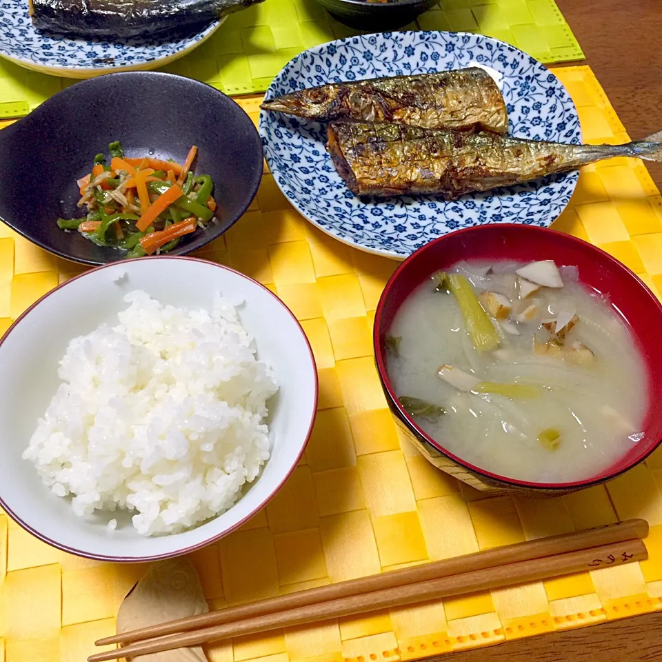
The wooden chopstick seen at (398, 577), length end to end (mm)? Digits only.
236

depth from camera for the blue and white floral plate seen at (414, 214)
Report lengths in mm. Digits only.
504

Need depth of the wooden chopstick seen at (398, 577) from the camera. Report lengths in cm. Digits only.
38.5

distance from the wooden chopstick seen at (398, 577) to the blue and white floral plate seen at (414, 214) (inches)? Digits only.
8.1

